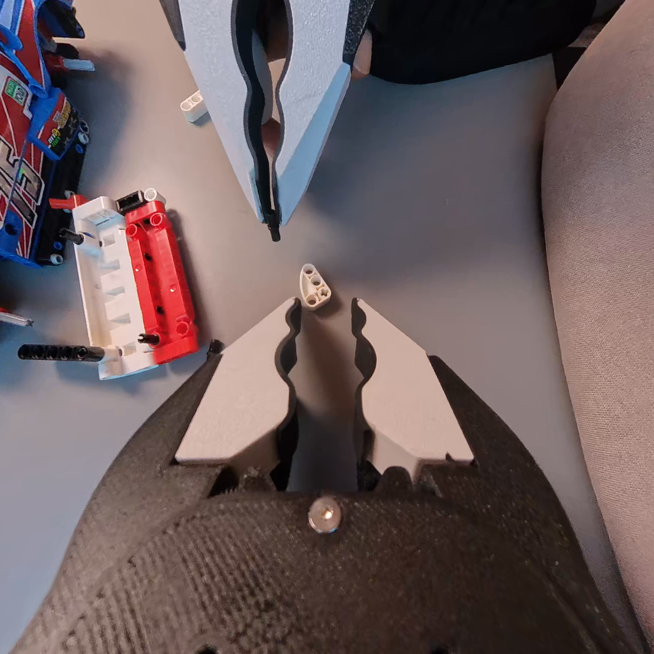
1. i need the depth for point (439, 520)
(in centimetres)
4.9 centimetres.
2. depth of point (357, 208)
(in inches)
6.7 inches.
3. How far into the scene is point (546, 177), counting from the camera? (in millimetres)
168 millimetres.
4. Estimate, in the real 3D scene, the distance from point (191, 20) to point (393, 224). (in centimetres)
12.3 centimetres.
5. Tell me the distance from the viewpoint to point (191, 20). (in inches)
3.8 inches.
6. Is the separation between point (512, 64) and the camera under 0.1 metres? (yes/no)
No.
